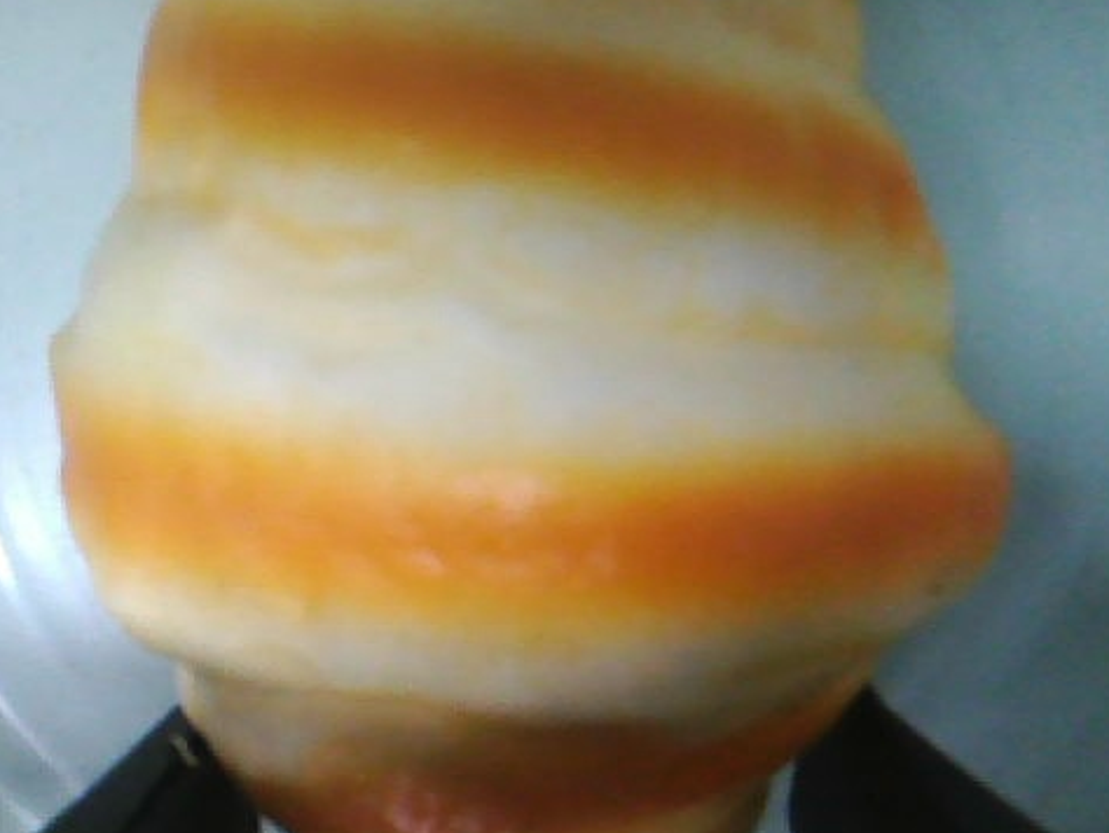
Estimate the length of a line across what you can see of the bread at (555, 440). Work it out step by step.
Physical size ≈ 7.7 cm
Edge pixels: (98, 588), (949, 314)
Size in pixels = √((949 - 98)² + (588 - 314)²) = 894 px
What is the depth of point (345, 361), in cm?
8.5
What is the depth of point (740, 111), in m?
0.09
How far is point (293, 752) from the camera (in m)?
0.10
